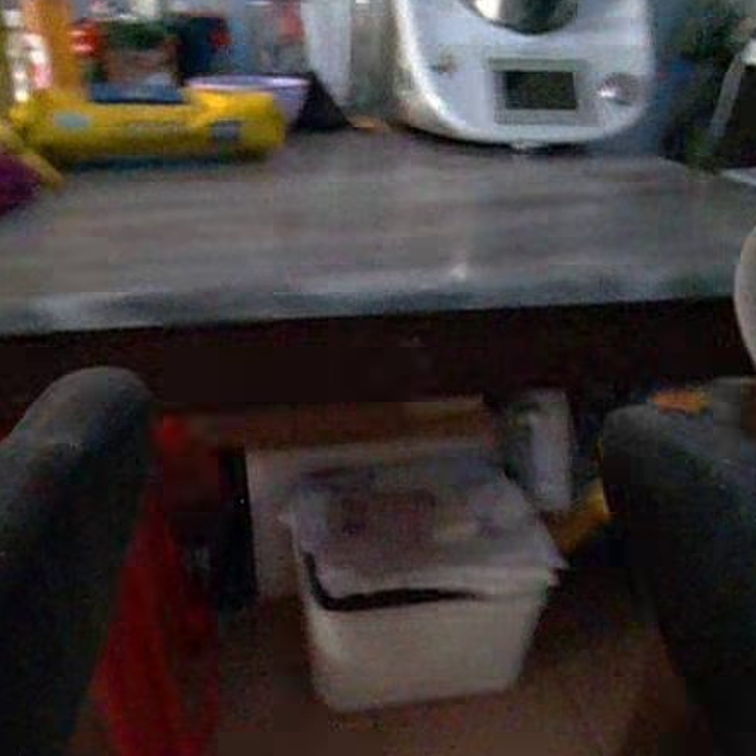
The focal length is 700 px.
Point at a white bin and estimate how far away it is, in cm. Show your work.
Position in the image: (380, 653)
Endpoints: (303, 597), (560, 563)
Span in pixels = sqrt((560 - 303)^2 + (597 - 563)^2) = 259 px
Actual span: about 31.8 cm
Depth = focal length * actual span / span in pixels = 700 * 31.8 / 259 = 85.9 cm
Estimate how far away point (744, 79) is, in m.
0.910
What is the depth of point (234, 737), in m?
0.915
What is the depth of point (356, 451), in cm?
99.1
